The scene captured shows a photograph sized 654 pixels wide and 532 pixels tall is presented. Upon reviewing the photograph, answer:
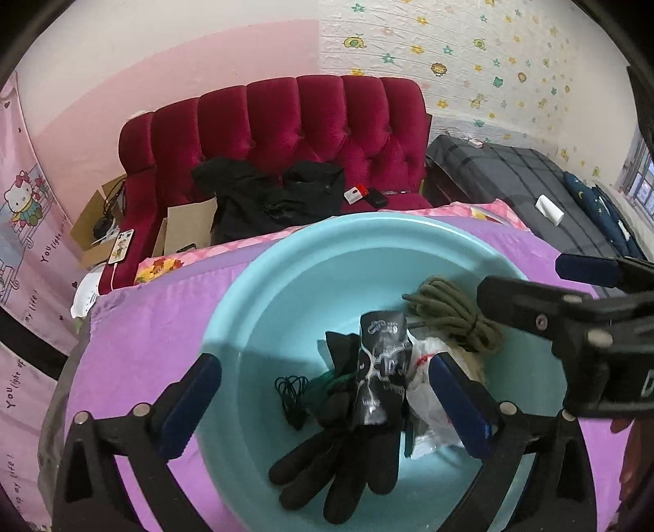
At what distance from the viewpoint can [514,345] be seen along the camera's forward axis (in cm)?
16.8

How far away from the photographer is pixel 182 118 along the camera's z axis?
2.105ft

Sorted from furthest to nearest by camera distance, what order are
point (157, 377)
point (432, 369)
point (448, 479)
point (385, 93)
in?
point (385, 93) > point (157, 377) > point (448, 479) > point (432, 369)

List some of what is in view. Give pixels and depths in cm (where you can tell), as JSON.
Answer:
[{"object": "light-blue basin", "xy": [245, 286], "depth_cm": 16.5}, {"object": "small black cable", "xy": [292, 393]}, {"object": "black packet", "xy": [379, 368], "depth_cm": 14.8}, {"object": "coiled olive rope", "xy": [454, 315]}]

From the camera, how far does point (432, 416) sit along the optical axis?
12.5cm

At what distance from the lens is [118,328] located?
22.9 cm

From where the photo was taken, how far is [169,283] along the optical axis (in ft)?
0.893

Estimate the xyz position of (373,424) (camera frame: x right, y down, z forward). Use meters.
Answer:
(0.032, 0.087, 0.136)

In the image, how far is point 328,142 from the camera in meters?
0.822

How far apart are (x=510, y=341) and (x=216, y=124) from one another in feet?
3.139

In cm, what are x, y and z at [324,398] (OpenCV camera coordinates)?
(0.1, 8.7, 17.7)

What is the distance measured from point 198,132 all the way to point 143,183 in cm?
27.4

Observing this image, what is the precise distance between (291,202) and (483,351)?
0.666 m

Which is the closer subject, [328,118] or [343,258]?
[343,258]

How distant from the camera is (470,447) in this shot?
0.063 meters

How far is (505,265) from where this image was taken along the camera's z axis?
175 millimetres

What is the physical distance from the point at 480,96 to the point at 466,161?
1.677ft

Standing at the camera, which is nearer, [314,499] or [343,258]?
[314,499]
